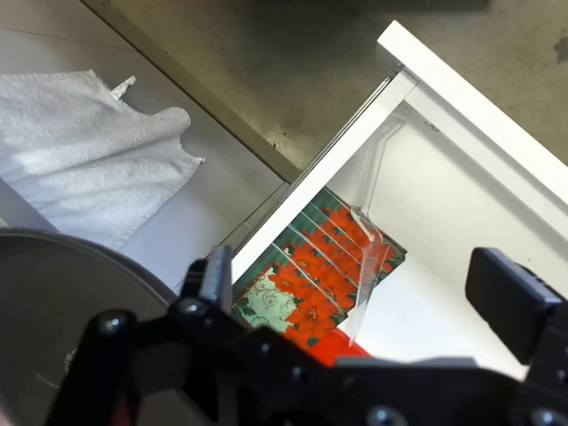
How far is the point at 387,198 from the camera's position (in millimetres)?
482

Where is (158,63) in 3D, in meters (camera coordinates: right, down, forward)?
(-0.359, -0.430, 1.230)

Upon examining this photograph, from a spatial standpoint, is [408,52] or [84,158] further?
[84,158]

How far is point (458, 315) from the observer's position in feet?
1.639

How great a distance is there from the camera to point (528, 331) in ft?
0.419

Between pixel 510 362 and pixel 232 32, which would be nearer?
pixel 510 362

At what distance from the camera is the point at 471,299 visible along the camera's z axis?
16.2 centimetres

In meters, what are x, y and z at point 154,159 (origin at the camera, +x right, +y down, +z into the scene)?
(-0.208, -0.086, 0.684)

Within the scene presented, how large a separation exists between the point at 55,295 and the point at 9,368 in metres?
0.107

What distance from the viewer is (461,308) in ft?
1.631

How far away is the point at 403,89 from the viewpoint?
34.7cm

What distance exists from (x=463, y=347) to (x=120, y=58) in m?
0.923

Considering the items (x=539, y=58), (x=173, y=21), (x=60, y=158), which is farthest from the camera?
(x=173, y=21)

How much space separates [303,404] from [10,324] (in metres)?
0.411

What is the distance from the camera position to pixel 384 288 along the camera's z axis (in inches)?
20.00

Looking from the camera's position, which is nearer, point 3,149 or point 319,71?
point 3,149

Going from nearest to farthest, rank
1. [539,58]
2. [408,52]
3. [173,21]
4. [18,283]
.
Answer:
1. [408,52]
2. [18,283]
3. [539,58]
4. [173,21]

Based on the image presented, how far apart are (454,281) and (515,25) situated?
0.783 metres

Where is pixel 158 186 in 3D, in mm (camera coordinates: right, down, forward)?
(-184, -39, 630)

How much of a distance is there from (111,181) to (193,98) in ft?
2.369

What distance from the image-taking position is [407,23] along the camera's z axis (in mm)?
1056

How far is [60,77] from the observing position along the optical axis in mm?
683

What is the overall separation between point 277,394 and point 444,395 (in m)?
0.035
